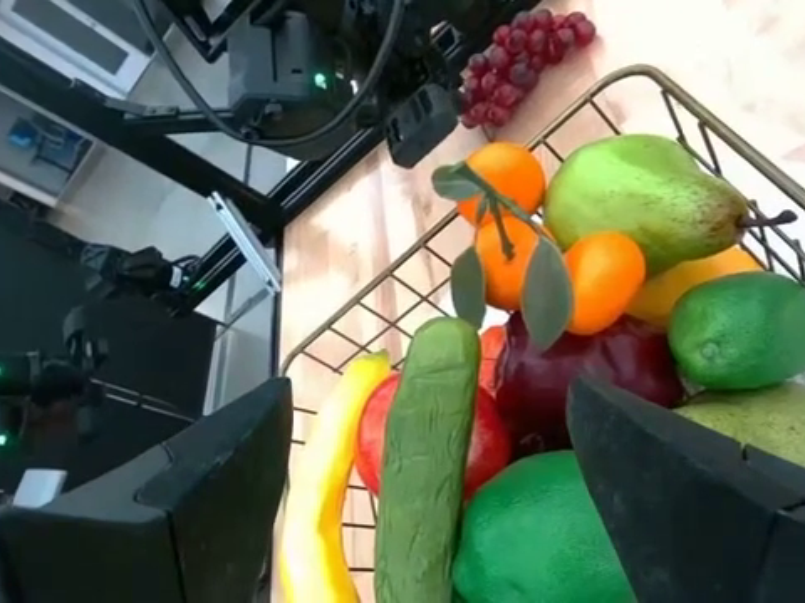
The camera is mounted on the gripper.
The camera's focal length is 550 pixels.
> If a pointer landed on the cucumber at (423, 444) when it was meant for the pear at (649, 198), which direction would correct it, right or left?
right
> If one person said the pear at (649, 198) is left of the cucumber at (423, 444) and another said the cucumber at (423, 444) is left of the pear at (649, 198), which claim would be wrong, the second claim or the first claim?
the first claim
